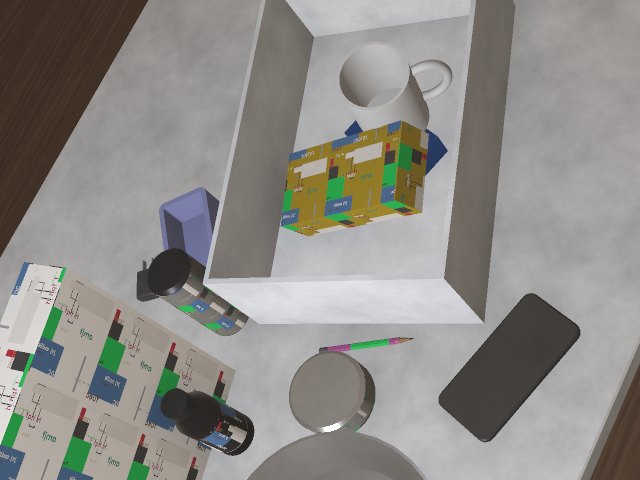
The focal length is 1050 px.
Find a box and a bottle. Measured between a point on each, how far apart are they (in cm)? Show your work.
Box: at (356, 180), depth ≈ 108.1 cm
Bottle: at (208, 421), depth ≈ 104.0 cm
Gap across the image ≈ 28.2 cm
Depth gap = 108.1 − 104.0 = 4.1 cm
Distance = √(gap across the image² + depth gap²) = √(28.2² + 4.1²) = 28.5 cm
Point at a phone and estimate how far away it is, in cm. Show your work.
Position in the image: (508, 367)
Opposite edges: (460, 423), (557, 310)
Apparent span = √((557 − 460)² + (423 − 310)²) = 149 px
Actual span ≈ 14.3 cm
Distance from the camera = focal length × actual span ÷ apparent span = 1050 × 14.3 ÷ 149 = 100.8 cm
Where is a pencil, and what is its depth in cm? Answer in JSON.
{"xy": [365, 344], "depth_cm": 109.0}
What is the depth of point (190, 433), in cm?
104.2
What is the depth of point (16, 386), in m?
0.88
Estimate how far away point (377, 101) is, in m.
1.15
